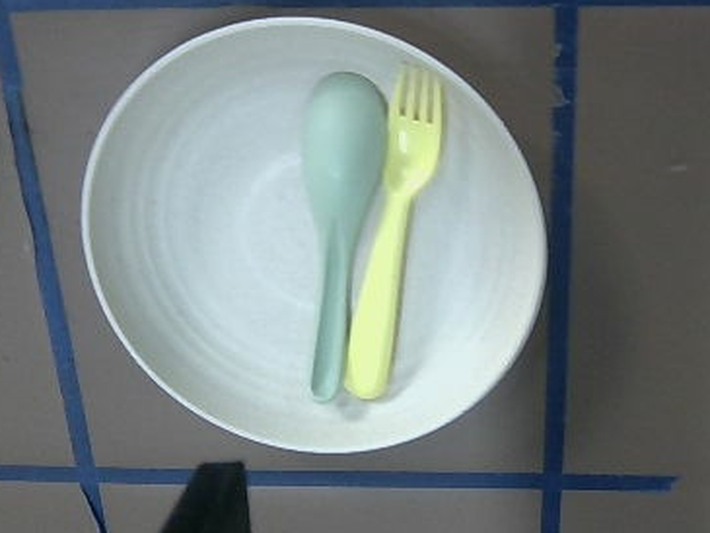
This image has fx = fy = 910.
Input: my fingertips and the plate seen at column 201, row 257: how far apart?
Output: 28.7 cm.
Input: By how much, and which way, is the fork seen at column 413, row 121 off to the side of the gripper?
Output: 3.4 cm left.
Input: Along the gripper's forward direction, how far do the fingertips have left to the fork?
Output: 23.4 cm.
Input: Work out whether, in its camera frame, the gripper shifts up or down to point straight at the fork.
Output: Up.
